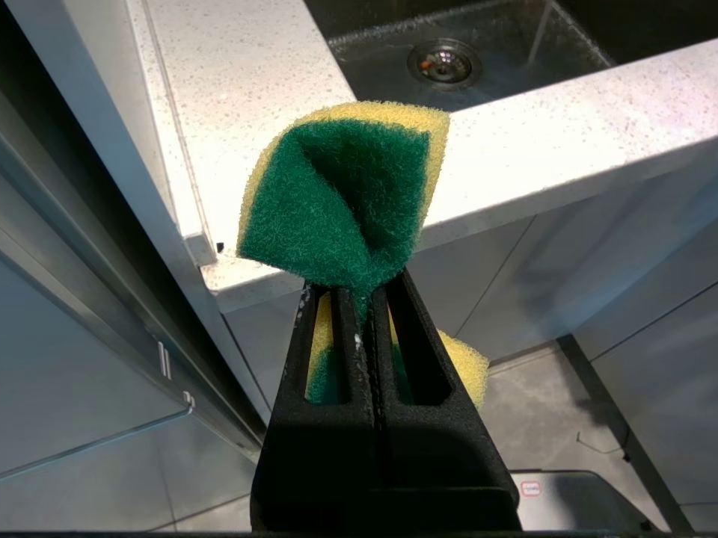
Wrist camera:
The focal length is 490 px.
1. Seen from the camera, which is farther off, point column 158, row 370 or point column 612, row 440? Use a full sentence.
Comparing point column 158, row 370 with point column 612, row 440, the object at greater depth is point column 612, row 440.
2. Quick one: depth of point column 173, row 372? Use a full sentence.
Judging by eye, point column 173, row 372 is 15.2 inches from the camera.
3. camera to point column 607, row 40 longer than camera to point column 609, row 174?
yep
